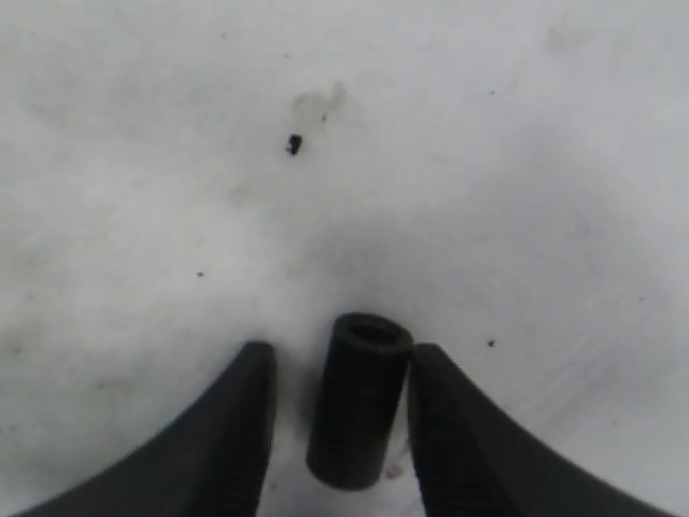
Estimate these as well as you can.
1. how far is the spot at pixel column 95, row 463 from the upright black sleeve seen at column 362, row 397 in real life
(Unit: meters)
0.066 m
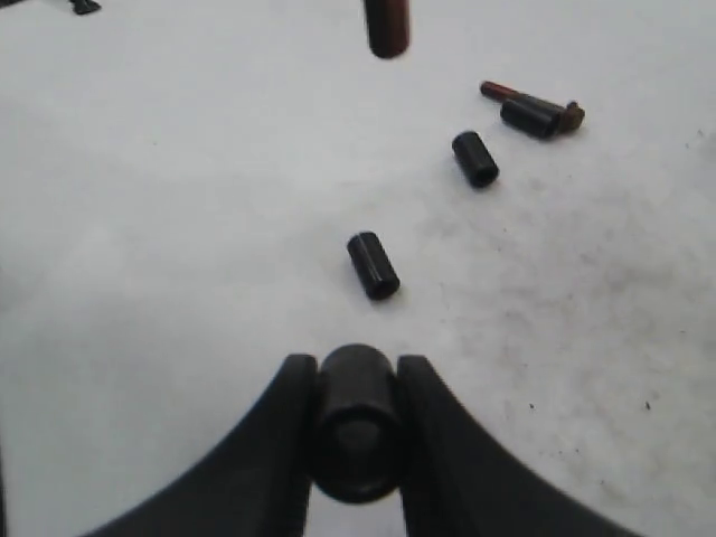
2. how far is the loose sleeve seen at column 373, row 265 from the bench seen at column 168, row 224 in real life
(Unit: meters)
0.132 m
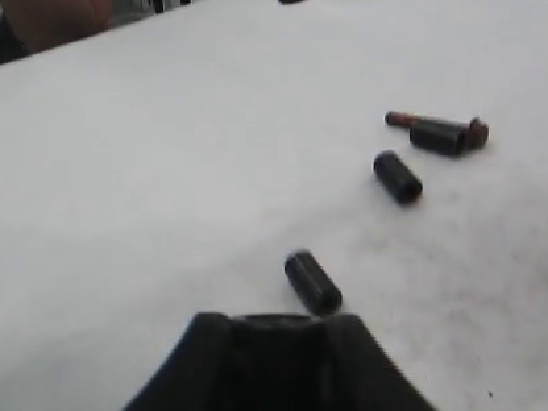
3. how far is the spot at pixel column 109, row 210 from the spot at pixel column 146, row 352 in real life
(Unit: meters)
0.132 m
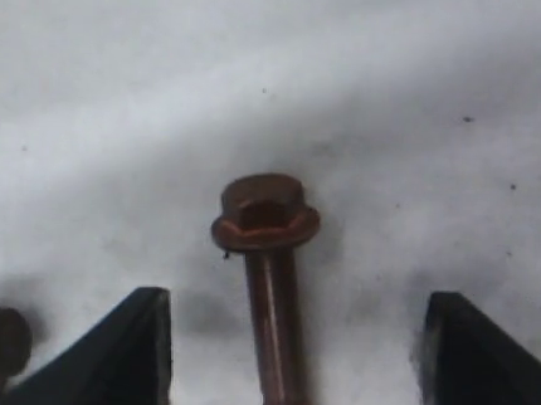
4. how far is the spot at pixel column 287, row 116 from the copper bolt seen at column 267, row 211 in real life
(Unit: meters)
0.020 m
